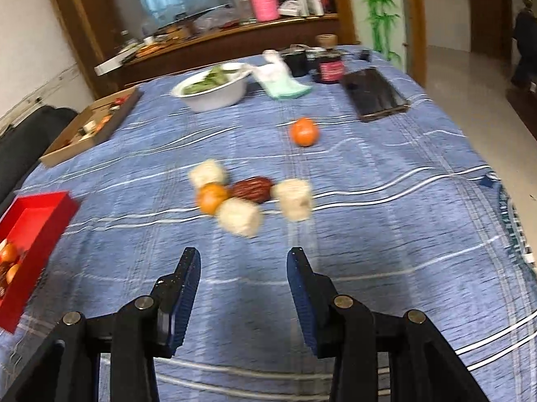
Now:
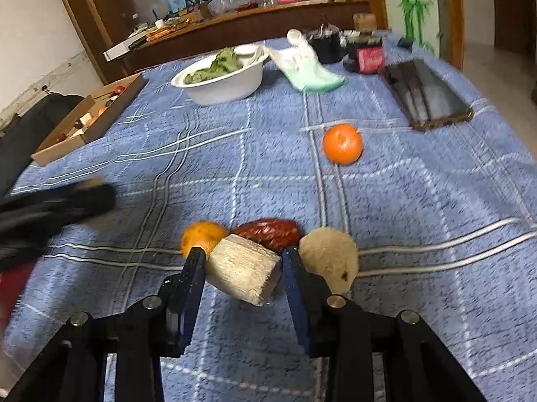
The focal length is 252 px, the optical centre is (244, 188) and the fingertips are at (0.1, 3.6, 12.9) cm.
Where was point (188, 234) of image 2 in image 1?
[200, 193]
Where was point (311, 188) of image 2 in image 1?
[282, 162]
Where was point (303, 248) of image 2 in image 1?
[276, 190]
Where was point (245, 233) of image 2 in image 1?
[237, 186]
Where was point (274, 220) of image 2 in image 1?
[257, 178]
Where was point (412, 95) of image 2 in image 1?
[363, 96]
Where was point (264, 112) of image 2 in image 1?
[248, 114]
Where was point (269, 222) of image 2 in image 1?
[253, 179]
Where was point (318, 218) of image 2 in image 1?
[287, 177]
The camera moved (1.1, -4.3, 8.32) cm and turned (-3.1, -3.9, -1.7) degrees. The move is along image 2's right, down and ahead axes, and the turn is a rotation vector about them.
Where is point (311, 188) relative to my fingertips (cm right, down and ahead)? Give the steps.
Match in image 1: (282, 162)
Lens distortion: small
With the camera's turn undone = (282, 162) rotated by (3.1, 3.9, 1.7) degrees = (301, 149)
Parallax in y = 149 - 188 = -39 px
Pixels from centre = 149 - 188 = -39 px
Depth = (focal length × move down - pixels from centre × move ahead) / parallax = (252 × (-4.3) - (-39) × 8.32) / (-39) = (-1083.6 - (-324.48)) / (-39) = -759.12 / (-39) = 19.5 cm
Right of the camera ≈ 5.3 cm
Down from the camera ≈ 0.1 cm
Offset = (right, down, depth) - fingertips = (5.3, 0.1, 19.5) - (0.1, 3.6, 12.9) = (5.2, -3.5, 6.6) cm
Would the fingertips close on that exact spot? no
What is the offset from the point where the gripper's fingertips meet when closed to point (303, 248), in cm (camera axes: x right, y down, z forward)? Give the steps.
Match in image 1: (276, 190)
Lens distortion: small
With the camera's turn undone = (276, 190) rotated by (3.1, 3.9, 1.7) degrees = (294, 178)
Parallax in y = 178 - 248 = -70 px
Pixels from centre = 178 - 188 = -10 px
Depth = (focal length × move down - pixels from centre × move ahead) / parallax = (252 × (-4.3) - (-10) × 8.32) / (-70) = (-1083.6 - (-83.2)) / (-70) = -1000.4 / (-70) = 14.3 cm
Right of the camera ≈ 3.5 cm
Down from the camera ≈ 3.5 cm
Offset = (right, down, depth) - fingertips = (3.5, 3.5, 14.3) - (0.1, 3.6, 12.9) = (3.4, -0.1, 1.4) cm
Would the fingertips close on that exact spot? maybe
